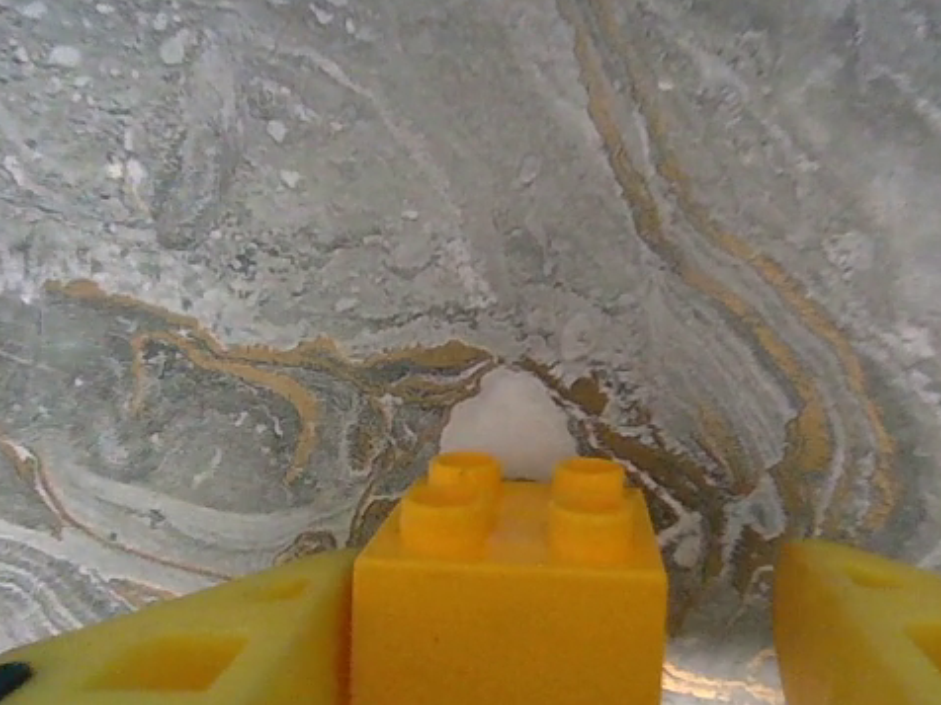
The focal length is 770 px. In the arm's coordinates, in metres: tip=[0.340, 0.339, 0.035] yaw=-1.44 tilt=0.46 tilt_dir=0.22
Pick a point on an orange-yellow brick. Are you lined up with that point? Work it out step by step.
Orange-yellow brick: at (513, 597)
Going straight down, the gripper lands at: (578, 583)
Error right in the image ≈ -0.005 m
Error up in the image ≈ 0.007 m
Image right, in the arm's axes = (cos(yaw), sin(yaw)) = (cos(-1.44), sin(-1.44)) = (0.130, -0.991)
Image up, in the arm's axes = (-sin(yaw), cos(yaw)) = (0.991, 0.130)
Move = error right * image right + error up * image up = -0.005 * (0.130, -0.991) + 0.007 * (0.991, 0.130) = (0.006, 0.006) m
Goal = tip + move = (0.340, 0.339) + (0.006, 0.006) = (0.346, 0.345) m
Distance to move = sqrt(0.006^2 + 0.006^2) = 0.008 m
Lined up (within 0.02 m)? 0.008 < 0.02, so yes
